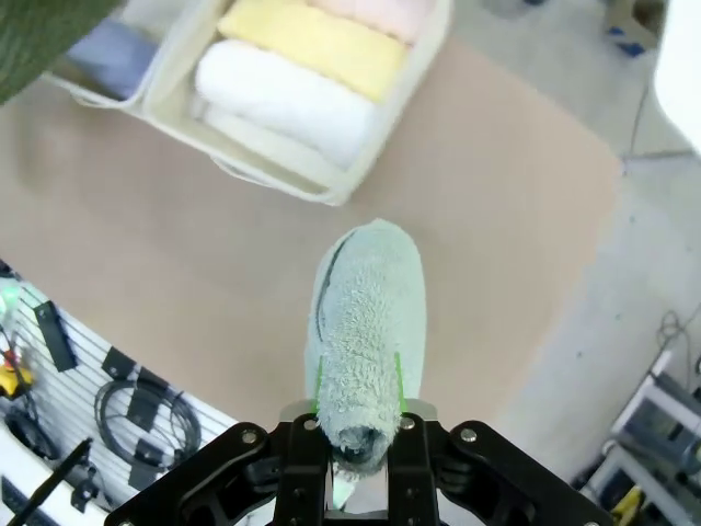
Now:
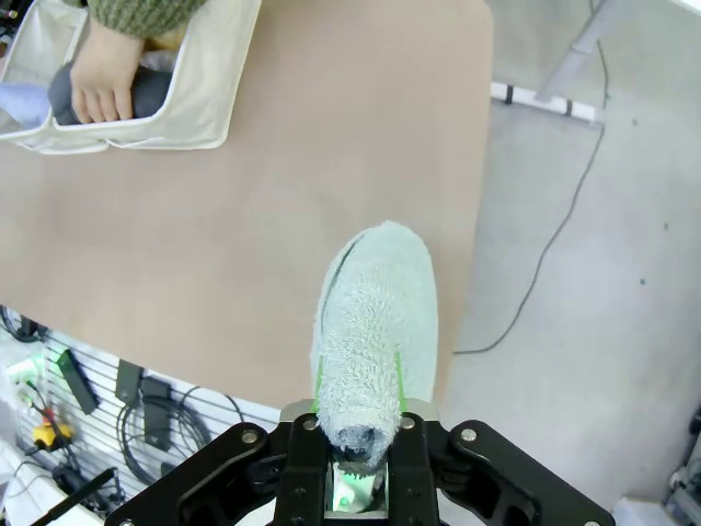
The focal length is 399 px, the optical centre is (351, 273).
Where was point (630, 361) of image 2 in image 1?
[544, 413]
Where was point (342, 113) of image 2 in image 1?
[471, 228]
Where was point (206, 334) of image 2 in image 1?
[260, 380]
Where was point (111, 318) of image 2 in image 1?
[144, 326]
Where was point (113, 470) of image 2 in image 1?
[89, 442]
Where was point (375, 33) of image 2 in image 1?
[529, 157]
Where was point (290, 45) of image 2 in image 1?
[448, 125]
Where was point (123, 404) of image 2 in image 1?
[110, 379]
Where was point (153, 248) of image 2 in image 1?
[222, 278]
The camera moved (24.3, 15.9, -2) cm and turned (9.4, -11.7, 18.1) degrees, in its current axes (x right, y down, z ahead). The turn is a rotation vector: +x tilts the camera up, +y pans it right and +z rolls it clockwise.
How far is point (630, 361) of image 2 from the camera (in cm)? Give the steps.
Match in image 1: (544, 413)
Lens distortion: too large to triangulate
Depth by eye ≈ 122.2 cm
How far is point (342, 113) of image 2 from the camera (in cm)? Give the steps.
Match in image 1: (471, 228)
Lens distortion: too large to triangulate
Depth by eye ≈ 46.9 cm
